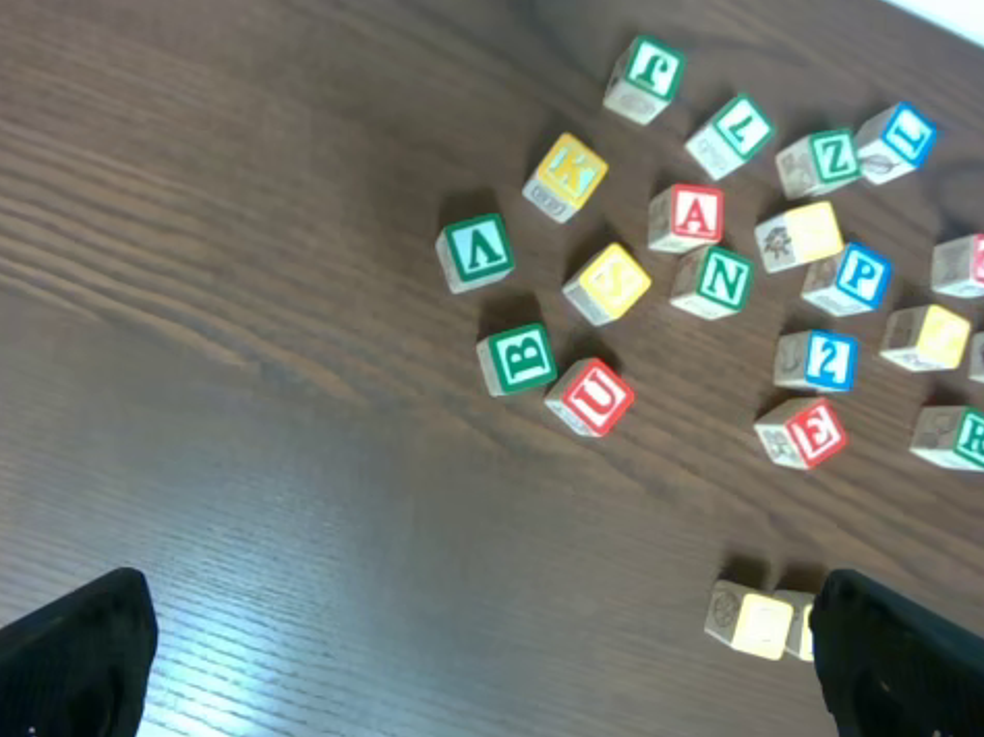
Where is the blue-lettered block at (848, 278) vertically in the frame compared to the red-bordered cube at (589, 400), up or down? up
Looking at the picture, are the fingertips to the right or to the left of the wooden block at (570, 172)? left
Right or left — which way should the gripper go to back away from the red-bordered cube at (589, 400)? left
With the red-bordered cube at (589, 400) as the reference, is the wooden block at (570, 172) down or up on screen? up
If the robot picked up the wooden block at (570, 172), would it need to carry it left or right to reach the blue-lettered block at (848, 278)? right
